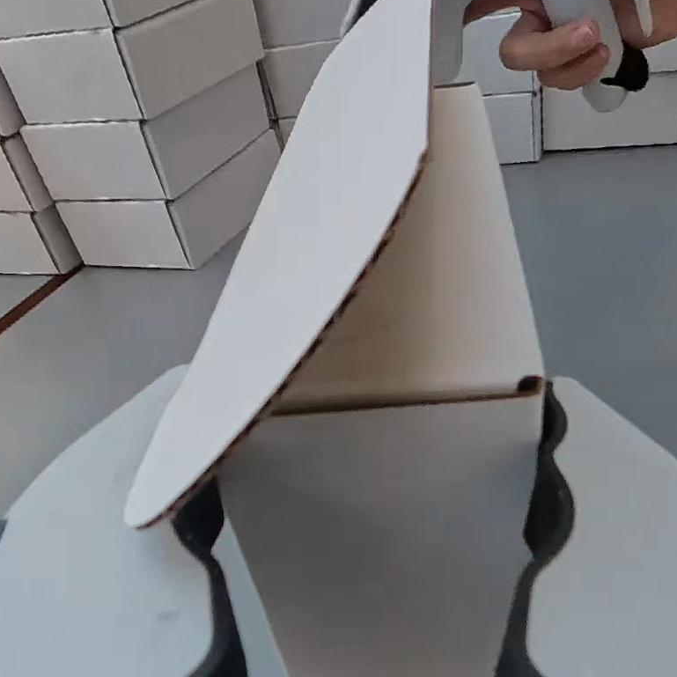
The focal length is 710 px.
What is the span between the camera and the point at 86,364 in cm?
45.7

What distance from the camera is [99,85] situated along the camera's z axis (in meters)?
0.488

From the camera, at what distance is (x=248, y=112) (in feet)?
1.956

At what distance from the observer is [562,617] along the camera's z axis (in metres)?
0.072
